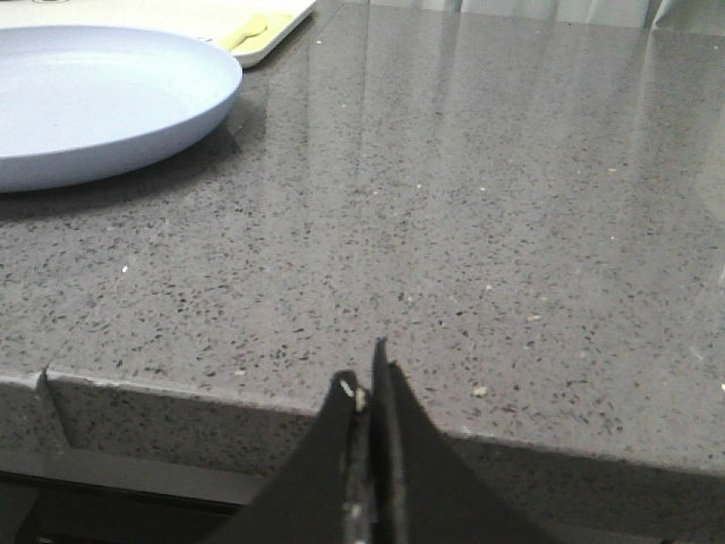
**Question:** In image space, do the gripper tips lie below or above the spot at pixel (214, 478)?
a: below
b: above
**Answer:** b: above

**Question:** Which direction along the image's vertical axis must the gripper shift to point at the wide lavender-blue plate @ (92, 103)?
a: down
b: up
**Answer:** b: up

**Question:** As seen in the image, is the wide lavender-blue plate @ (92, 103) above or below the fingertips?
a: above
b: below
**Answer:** a: above

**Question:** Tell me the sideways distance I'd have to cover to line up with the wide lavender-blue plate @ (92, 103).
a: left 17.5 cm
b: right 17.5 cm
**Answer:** a: left 17.5 cm

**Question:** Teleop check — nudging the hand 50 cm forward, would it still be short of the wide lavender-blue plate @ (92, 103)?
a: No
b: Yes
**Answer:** a: No

